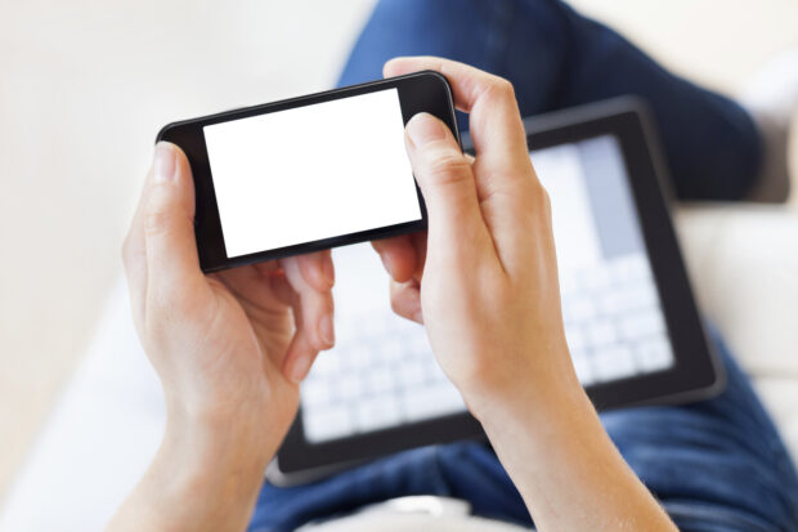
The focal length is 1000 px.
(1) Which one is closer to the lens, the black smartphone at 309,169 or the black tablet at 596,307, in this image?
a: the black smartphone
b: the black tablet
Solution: a
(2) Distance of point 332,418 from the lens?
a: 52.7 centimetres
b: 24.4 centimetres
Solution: a
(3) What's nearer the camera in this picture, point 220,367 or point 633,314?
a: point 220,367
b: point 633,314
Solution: a
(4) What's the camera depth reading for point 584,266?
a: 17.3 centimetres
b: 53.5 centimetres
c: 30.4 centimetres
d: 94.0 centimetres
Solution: b
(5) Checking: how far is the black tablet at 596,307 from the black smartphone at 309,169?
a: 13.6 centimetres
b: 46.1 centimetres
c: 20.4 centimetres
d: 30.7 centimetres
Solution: c
